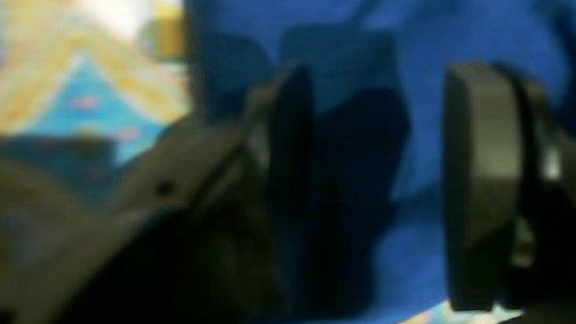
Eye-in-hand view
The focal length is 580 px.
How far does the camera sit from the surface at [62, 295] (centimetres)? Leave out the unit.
6.9
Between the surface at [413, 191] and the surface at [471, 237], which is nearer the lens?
surface at [471, 237]
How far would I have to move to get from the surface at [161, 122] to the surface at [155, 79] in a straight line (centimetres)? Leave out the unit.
1.2
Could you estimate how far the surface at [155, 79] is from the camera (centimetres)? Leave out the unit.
16.6
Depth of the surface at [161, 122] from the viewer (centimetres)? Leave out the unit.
16.8
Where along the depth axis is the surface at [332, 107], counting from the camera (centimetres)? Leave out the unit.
15.4
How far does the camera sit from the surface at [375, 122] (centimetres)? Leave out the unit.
15.6
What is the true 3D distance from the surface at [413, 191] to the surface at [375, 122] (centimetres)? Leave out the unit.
2.4
